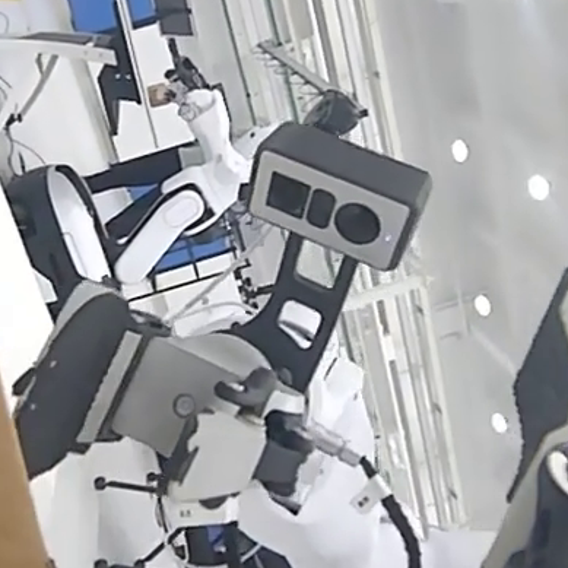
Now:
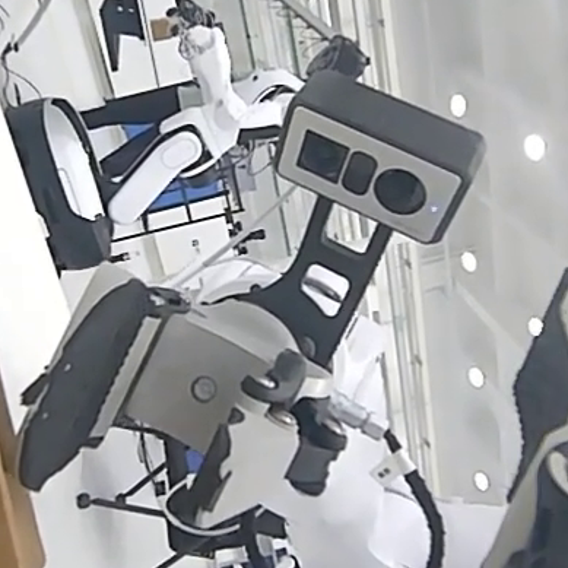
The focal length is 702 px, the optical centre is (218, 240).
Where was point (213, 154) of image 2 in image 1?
[216, 210]
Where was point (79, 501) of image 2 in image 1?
[97, 567]
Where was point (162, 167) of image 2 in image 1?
[166, 226]
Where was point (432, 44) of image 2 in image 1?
[429, 92]
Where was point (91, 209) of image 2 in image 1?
[97, 270]
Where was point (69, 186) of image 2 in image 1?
[74, 249]
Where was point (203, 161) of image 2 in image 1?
[206, 218]
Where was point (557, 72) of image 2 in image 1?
[553, 112]
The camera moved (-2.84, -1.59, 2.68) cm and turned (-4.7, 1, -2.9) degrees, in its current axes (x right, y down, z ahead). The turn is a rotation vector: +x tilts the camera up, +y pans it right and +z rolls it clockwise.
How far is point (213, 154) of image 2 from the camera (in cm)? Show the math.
Same point in image 1: (216, 210)
Lens distortion: small
Corrected for the turn = (216, 210) rotated by (4.7, -1, 2.9) degrees = (207, 152)
Parallax in x = 207 - 213 = -6 px, too small to triangulate
Estimated depth: about 287.4 cm
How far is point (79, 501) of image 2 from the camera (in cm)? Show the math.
Same point in image 1: (97, 567)
Lens distortion: too large to triangulate
Estimated depth: about 279.7 cm
